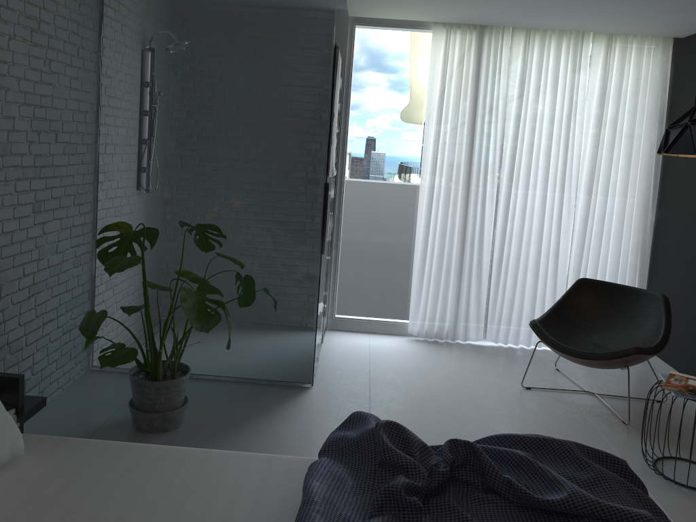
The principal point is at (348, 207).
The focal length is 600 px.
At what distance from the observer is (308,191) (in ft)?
11.9

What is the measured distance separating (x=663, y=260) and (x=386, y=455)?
3.61m

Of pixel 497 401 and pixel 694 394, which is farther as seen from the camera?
pixel 497 401

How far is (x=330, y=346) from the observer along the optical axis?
450cm

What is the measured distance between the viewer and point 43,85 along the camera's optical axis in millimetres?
2997

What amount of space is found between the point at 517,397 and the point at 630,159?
2072 millimetres

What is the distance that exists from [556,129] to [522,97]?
388 mm

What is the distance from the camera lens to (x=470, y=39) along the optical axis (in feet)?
15.1

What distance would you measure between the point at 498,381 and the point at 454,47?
247cm

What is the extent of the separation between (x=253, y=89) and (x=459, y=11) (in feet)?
5.23

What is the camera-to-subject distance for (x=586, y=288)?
13.9 ft

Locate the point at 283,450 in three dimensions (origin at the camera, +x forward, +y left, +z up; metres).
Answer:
(2.94, 0.32, -1.19)

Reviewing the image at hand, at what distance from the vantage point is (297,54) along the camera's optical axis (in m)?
3.54

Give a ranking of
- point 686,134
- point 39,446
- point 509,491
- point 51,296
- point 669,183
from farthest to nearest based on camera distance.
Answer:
point 669,183
point 51,296
point 686,134
point 39,446
point 509,491

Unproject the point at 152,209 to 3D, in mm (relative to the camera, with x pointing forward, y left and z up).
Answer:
(3657, 1190, -10)

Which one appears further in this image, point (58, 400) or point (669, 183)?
point (669, 183)

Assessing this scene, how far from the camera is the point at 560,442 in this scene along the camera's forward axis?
183 cm

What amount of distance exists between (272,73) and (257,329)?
1560 mm

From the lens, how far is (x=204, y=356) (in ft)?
12.3

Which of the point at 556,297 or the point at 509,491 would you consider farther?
the point at 556,297

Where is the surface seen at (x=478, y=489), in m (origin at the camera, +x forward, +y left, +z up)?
(1.72, -0.37, -0.81)

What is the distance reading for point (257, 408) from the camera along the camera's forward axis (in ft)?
11.1

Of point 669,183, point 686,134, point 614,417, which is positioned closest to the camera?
point 686,134
